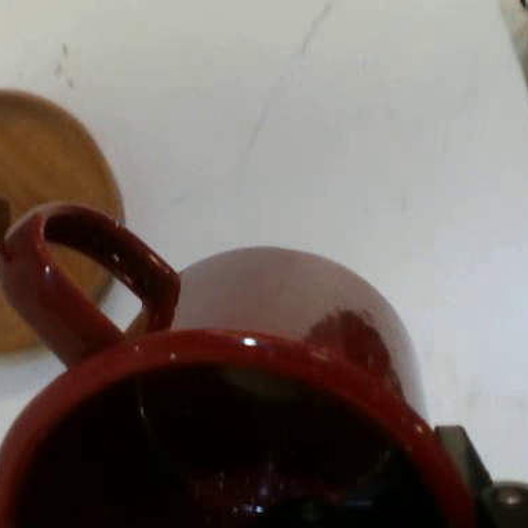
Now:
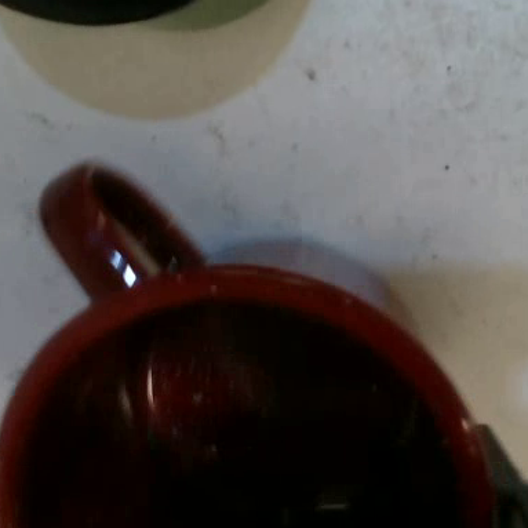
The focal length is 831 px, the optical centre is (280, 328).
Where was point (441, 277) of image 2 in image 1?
out of view
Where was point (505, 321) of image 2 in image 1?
out of view
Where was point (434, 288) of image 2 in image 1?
out of view
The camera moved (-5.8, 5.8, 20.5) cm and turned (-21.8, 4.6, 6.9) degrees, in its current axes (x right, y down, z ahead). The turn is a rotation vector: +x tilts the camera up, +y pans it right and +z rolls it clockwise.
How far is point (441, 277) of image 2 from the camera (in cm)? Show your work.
Match in image 1: out of view, so can't triangulate
Depth ≈ 23.7 cm
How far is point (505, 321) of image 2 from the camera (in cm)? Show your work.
Match in image 1: out of view, so can't triangulate
Depth ≈ 23.8 cm
